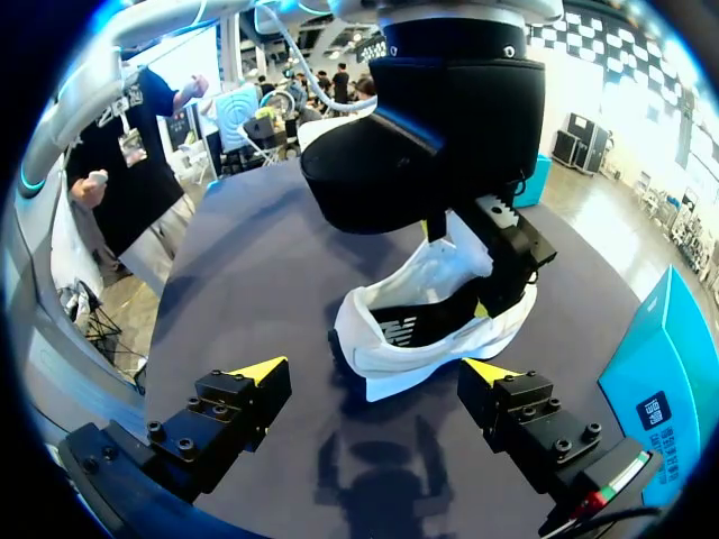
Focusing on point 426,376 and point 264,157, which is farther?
point 264,157

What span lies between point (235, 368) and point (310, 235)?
27.5 centimetres

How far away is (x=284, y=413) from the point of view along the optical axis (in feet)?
0.709

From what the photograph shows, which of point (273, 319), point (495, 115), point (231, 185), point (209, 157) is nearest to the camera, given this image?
point (495, 115)

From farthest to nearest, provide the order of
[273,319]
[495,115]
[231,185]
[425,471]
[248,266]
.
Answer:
[231,185], [248,266], [273,319], [425,471], [495,115]

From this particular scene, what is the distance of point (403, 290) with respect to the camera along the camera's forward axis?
0.245m

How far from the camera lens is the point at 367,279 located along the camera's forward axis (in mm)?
353

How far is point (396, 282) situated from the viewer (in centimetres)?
23.4

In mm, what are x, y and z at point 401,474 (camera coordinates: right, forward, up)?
(26, 172, -196)

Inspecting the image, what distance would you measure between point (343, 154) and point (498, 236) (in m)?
0.078

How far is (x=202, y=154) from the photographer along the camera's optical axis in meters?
2.852

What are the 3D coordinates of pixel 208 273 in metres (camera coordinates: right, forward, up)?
(-0.316, 0.369, 0.005)

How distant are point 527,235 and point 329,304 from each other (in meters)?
0.269

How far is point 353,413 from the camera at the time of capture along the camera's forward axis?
0.721 feet

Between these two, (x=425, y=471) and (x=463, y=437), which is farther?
(x=463, y=437)

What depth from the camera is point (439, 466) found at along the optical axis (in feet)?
0.574

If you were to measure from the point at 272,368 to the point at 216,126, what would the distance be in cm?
358.5

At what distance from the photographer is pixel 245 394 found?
6.7 centimetres

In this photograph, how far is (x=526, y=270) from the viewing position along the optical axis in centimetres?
9.3

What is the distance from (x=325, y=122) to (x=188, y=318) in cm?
153.7

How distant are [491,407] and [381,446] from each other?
0.585 ft

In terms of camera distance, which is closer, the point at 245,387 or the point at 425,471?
the point at 245,387

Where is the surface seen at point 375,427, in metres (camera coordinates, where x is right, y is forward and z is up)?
(0.001, 0.209, -0.157)
